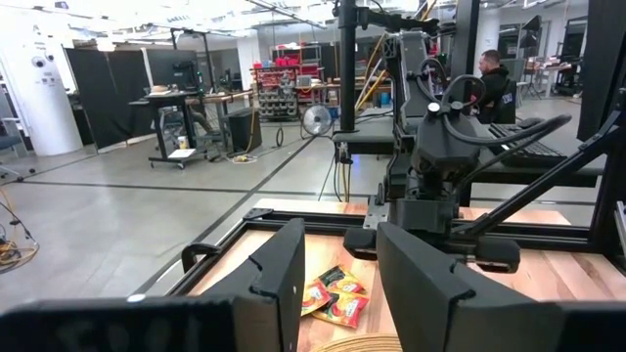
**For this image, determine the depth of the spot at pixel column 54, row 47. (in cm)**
Roughly 445.9 cm.

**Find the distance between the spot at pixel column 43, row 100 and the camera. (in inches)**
Roughly 172.6 in.

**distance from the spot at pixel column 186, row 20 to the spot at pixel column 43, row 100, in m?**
Roughly 2.331 m.

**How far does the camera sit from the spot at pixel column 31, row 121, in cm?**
Roughly 436.3 cm.

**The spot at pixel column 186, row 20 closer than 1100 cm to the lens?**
Yes.

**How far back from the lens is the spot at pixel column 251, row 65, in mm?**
Roughly 5219 mm.

